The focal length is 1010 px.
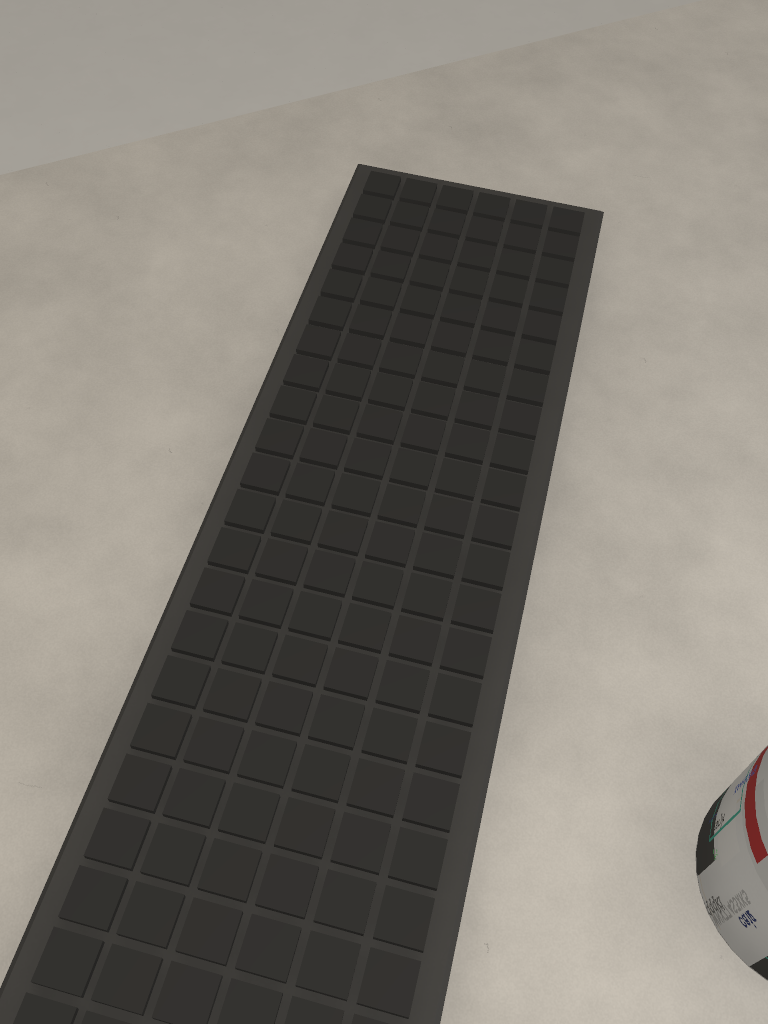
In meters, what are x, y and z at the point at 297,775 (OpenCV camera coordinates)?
(-0.029, 0.088, 0.339)

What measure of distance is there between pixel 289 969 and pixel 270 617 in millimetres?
120

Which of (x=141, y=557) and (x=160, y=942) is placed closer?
(x=160, y=942)

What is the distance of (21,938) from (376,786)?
0.401 feet

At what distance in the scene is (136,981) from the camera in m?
0.301

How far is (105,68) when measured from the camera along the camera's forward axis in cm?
174.0

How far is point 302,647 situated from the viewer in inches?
14.39

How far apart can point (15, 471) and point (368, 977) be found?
0.249 meters

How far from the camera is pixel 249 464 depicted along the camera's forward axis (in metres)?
0.411

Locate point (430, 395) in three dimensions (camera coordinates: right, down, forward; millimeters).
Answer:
(20, -50, 436)

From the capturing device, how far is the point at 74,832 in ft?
1.077

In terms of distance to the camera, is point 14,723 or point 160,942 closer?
point 160,942

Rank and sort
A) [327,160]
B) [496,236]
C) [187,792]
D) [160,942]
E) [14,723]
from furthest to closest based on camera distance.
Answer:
[327,160], [496,236], [14,723], [187,792], [160,942]

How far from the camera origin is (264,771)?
33.9 cm

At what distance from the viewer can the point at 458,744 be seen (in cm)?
34.7

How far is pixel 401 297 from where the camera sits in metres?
0.473

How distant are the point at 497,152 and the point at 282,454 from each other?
0.820 ft

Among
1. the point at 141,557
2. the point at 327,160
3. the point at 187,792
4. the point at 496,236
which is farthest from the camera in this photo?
the point at 327,160

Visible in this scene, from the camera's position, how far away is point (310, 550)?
392 millimetres

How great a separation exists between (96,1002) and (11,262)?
34.6cm

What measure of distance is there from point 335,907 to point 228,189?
37.1 centimetres

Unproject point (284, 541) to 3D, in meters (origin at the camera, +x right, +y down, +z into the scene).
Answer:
(-0.039, 0.011, 0.394)

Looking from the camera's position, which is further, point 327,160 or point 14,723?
point 327,160
